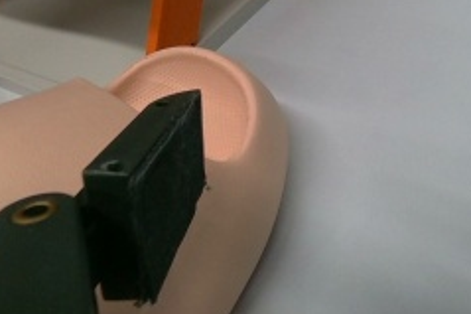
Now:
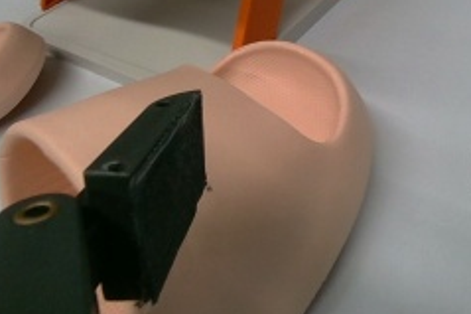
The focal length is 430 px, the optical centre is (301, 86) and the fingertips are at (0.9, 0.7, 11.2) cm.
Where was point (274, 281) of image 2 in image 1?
out of view
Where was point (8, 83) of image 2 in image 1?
out of view
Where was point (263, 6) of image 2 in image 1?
[178, 9]
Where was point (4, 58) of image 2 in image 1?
out of view
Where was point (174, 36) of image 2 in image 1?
[89, 43]
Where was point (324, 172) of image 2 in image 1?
[227, 192]
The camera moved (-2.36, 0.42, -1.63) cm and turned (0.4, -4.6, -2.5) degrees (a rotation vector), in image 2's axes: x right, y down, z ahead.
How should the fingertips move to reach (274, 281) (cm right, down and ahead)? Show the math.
Match in image 1: out of view, so can't triangulate
Depth by eye: about 13.1 cm
Right of the camera = (x - centre x) * depth / focal length = (274 - 301) * 13.1 / 430 = -0.8 cm
Down from the camera = (y - centre y) * depth / focal length = (281 - 86) * 13.1 / 430 = 5.9 cm
Offset = (right, down, depth) - fingertips = (-0.8, 5.9, 13.1) - (0.9, 0.7, 11.2) = (-1.7, 5.2, 1.9) cm
Would closing now pinch that exact spot? no
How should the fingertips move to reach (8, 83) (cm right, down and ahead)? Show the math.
Match in image 1: out of view, so can't triangulate
Depth by eye: about 26.9 cm
Right of the camera: about -18.5 cm
Down from the camera: about -0.2 cm
Offset = (right, down, depth) - fingertips = (-18.5, -0.2, 26.9) - (0.9, 0.7, 11.2) = (-19.4, -0.9, 15.7) cm
Would closing now pinch that exact spot? no
